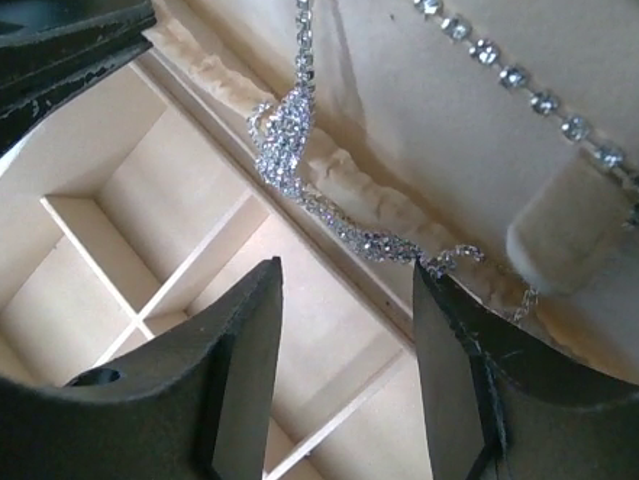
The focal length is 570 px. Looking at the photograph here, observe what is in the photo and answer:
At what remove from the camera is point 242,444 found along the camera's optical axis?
0.101m

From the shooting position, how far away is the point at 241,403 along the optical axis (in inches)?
3.87

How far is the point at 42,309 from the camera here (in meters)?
0.286

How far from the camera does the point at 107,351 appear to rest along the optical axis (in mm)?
273

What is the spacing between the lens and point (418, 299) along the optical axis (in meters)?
0.137

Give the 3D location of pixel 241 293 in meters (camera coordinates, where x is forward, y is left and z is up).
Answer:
(0.118, 0.016, -0.010)

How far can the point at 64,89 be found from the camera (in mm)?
132

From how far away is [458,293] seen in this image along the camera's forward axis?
115 millimetres

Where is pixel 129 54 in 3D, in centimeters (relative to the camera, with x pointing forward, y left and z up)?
(14.6, 5.0, 4.9)

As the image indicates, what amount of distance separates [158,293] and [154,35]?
0.121 metres

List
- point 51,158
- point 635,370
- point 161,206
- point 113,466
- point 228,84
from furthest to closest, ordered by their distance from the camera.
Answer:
point 161,206 → point 51,158 → point 228,84 → point 635,370 → point 113,466

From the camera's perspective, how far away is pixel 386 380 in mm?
235

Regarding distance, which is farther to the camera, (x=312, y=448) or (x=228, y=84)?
(x=312, y=448)

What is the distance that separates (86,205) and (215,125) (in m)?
0.110

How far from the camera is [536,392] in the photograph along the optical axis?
0.066 metres

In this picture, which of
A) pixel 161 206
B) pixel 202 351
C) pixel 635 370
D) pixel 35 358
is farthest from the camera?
pixel 35 358

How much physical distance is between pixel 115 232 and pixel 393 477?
0.533ft

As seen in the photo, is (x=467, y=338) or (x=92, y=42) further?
(x=92, y=42)

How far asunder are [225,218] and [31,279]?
118 mm

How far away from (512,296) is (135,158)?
0.200m

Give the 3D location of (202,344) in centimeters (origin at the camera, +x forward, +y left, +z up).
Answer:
(9.2, 1.9, -1.6)

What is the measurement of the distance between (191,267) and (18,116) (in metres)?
0.125

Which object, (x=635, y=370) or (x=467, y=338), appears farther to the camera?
(x=635, y=370)
